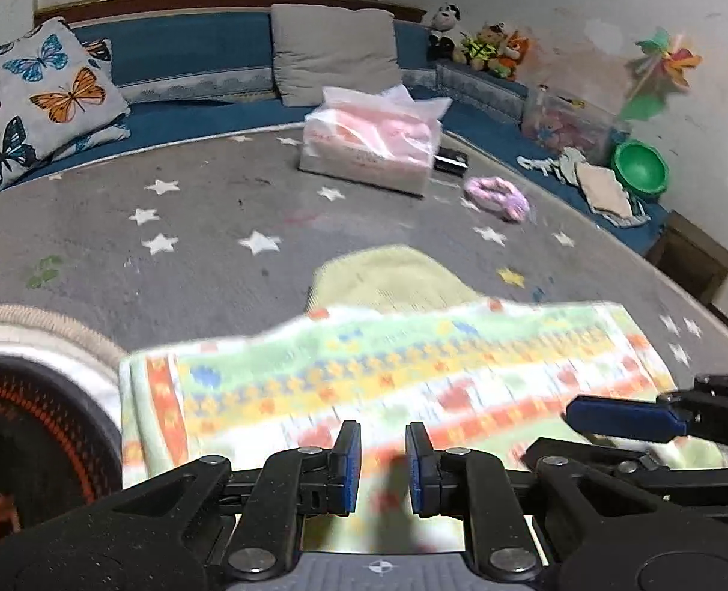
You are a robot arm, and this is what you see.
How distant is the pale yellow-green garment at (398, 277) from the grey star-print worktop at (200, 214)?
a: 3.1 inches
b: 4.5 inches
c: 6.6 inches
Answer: c
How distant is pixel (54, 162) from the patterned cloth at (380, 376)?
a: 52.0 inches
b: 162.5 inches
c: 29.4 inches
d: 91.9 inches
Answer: a
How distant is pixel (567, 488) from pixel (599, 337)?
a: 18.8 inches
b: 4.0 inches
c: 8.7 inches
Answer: c
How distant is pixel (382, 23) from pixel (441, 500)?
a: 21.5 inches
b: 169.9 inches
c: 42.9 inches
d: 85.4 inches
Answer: d
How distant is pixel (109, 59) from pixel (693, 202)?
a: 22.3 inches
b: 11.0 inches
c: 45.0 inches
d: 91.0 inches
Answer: d
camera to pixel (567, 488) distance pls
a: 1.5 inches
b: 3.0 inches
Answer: b
